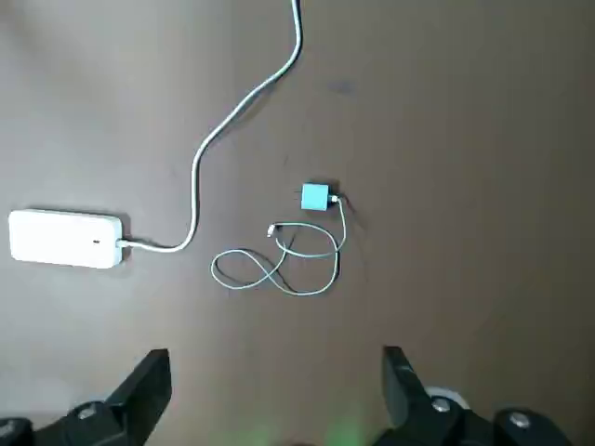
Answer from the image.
The photo places point (448, 219) at a depth of sixty-two centimetres.
The distance between the lens and point (75, 394) is sixty-nine centimetres.
From the power strip near (64, 240) to point (75, 394) it is thirty-two centimetres.
